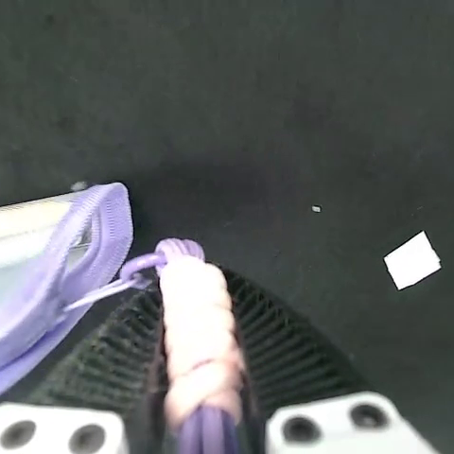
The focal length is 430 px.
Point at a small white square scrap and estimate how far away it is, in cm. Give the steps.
Position in the image: (412, 260)
Opposite edges: (388, 272), (434, 248)
Size in pixels = sqrt((434 - 388)^2 + (272 - 248)^2) = 52 px
Physical size ≈ 2.6 cm
Depth = focal length * physical size / size in pixels = 430 * 2.6 / 52 = 21.5 cm
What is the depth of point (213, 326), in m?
0.108
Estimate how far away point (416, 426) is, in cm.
25.8
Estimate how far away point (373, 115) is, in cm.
20.2
